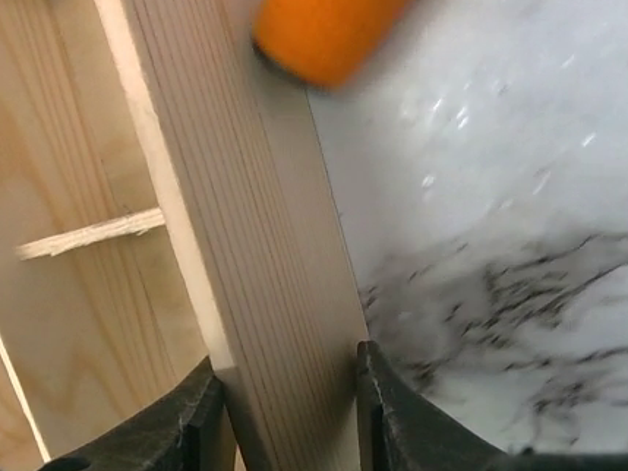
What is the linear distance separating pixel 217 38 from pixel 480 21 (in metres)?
0.056

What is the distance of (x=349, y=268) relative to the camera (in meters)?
0.153

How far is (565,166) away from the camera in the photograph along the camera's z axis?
0.400ft

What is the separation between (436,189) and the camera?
137mm

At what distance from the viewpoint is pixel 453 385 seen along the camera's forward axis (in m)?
0.147

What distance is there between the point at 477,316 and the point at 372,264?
0.030 metres

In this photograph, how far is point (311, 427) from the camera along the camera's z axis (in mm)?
131

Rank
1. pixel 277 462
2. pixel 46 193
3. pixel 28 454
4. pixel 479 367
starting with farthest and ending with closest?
pixel 28 454, pixel 46 193, pixel 479 367, pixel 277 462

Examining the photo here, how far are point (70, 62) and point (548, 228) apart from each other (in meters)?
0.145

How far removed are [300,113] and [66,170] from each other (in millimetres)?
76

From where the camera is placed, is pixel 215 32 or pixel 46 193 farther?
pixel 46 193

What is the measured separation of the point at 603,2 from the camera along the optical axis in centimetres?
11.2

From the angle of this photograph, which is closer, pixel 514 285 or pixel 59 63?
pixel 514 285

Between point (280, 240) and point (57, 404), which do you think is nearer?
point (280, 240)

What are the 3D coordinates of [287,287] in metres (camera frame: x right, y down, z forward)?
(-0.006, 0.012, 0.131)

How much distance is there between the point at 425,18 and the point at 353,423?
0.325ft

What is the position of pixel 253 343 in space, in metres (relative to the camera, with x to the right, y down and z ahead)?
(-0.012, 0.023, 0.119)

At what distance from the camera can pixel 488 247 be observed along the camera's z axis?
0.441ft

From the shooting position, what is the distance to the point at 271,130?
0.439 ft

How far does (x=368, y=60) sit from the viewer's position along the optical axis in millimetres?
138

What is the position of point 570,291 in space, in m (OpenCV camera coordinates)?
(0.058, 0.013, 0.127)

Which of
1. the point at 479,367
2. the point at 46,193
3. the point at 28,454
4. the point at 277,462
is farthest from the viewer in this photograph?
the point at 28,454
